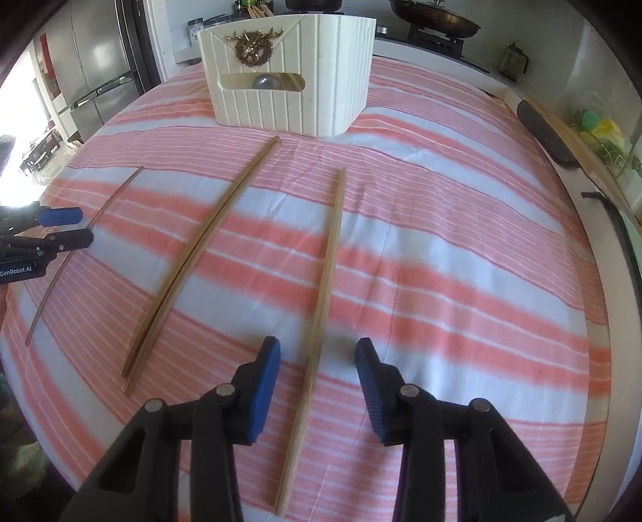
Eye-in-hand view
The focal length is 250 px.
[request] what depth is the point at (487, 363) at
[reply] 117 millimetres.
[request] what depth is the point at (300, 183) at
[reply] 178 millimetres.
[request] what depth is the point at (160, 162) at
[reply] 199 millimetres.
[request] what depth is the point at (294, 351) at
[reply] 123 millimetres.
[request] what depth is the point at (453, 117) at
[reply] 253 millimetres.
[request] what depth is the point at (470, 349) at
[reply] 121 millimetres.
